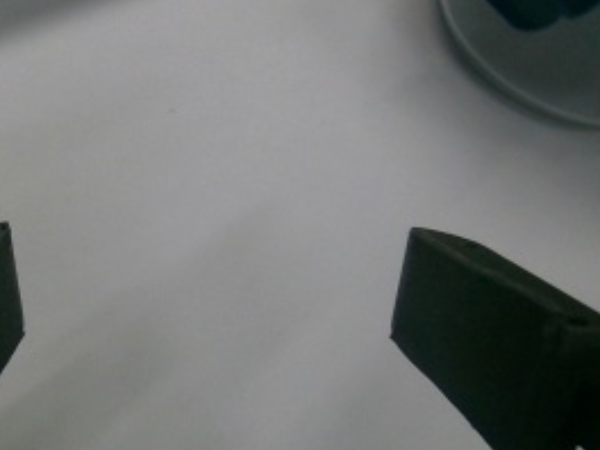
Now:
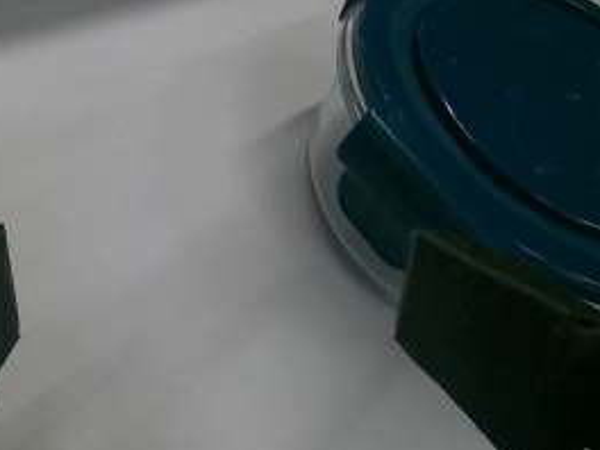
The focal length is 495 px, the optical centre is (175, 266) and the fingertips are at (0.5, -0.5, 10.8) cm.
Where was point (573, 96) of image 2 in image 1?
out of view
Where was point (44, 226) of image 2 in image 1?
[94, 212]
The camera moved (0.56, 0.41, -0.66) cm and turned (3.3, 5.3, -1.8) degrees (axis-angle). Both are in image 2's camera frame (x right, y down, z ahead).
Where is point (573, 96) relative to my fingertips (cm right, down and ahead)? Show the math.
Match in image 1: out of view, so can't triangulate
Depth by eye ≈ 15.8 cm
Right of the camera ≈ 12.9 cm
Down from the camera ≈ -5.5 cm
Offset = (right, down, depth) - fingertips = (12.9, -5.5, 15.8) - (0.5, -0.5, 10.8) = (12.4, -5.0, 5.0) cm
Between the fingers? no
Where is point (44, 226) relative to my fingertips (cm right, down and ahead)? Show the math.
Match in image 1: (94, 212)
Lens distortion: small
With the camera's turn undone = (94, 212) rotated by (-3.3, -5.3, 1.8) degrees = (48, 237)
Parallax in y = 237 - 226 = 11 px
Pixels from centre = 237 - 266 = -29 px
Depth = (focal length × move down - pixels from centre × move ahead) / parallax = (495 × 0.41 - (-29) × (-0.66)) / 11 = (202.95 - 19.14) / 11 = 183.81 / 11 = 16.7 cm
Right of the camera = (x - centre x) × depth / focal length = (44 - 175) × 16.7 / 495 = -4.4 cm
Down from the camera = (y - centre y) × depth / focal length = (226 - 266) × 16.7 / 495 = -1.3 cm
Offset = (right, down, depth) - fingertips = (-4.4, -1.3, 16.7) - (0.5, -0.5, 10.8) = (-4.9, -0.8, 5.9) cm
Between the fingers? no
